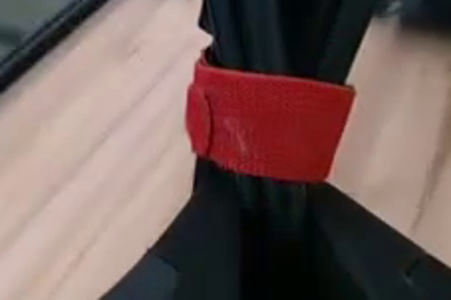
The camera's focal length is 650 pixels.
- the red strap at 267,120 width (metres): 0.014
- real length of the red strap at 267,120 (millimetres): 22
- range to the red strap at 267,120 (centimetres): 8.7
